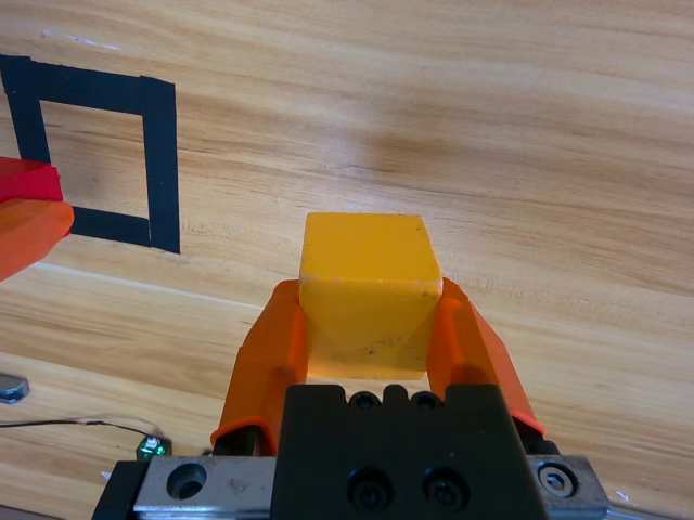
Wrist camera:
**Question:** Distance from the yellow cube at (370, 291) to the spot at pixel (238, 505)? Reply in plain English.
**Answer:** That's roughly 0.067 m.

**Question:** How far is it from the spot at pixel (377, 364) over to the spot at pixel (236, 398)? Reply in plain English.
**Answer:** Looks like 0.057 m.

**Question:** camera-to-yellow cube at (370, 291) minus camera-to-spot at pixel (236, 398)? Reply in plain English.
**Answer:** It's 0.028 m deeper.

